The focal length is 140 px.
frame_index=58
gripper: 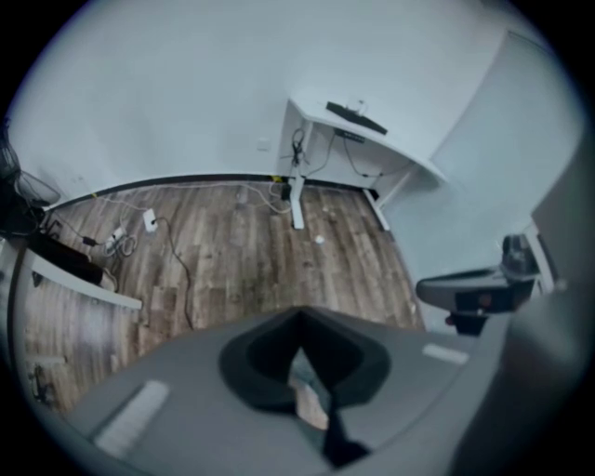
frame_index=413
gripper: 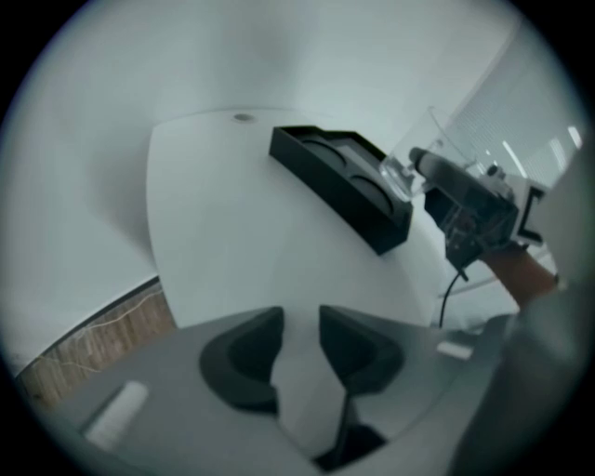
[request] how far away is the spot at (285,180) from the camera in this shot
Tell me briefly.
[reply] Roughly 0.178 m.
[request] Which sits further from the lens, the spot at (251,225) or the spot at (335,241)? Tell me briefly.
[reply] The spot at (335,241), by depth.
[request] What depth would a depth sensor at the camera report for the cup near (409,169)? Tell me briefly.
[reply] Around 0.111 m.
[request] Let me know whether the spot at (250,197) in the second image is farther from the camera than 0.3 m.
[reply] nope
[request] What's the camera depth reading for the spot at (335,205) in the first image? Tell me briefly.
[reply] That's 1.329 m.
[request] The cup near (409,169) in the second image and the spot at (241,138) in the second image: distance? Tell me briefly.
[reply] It comes to 0.250 m.
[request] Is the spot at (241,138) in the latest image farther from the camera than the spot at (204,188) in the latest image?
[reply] yep
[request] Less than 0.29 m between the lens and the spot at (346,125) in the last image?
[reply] nope
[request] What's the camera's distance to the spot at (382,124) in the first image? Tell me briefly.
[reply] The camera is 0.720 m from the spot at (382,124) in the first image.
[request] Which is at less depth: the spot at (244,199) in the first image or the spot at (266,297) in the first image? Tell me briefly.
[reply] I'd say the spot at (266,297) in the first image.
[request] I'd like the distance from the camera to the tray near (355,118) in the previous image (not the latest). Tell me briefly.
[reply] The camera is 0.496 m from the tray near (355,118) in the previous image (not the latest).
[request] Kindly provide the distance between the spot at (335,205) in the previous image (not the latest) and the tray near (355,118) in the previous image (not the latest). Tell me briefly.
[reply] Estimated: 0.870 m.
